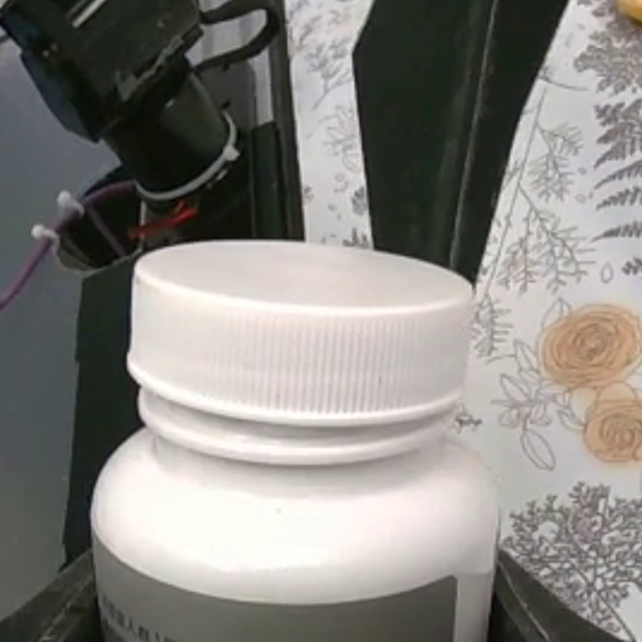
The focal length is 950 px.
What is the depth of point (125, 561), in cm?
10.4
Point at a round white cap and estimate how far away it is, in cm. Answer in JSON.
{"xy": [252, 331], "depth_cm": 9.4}
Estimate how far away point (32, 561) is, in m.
0.434
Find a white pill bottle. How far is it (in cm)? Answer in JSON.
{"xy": [295, 523], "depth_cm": 9.8}
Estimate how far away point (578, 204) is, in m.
0.403
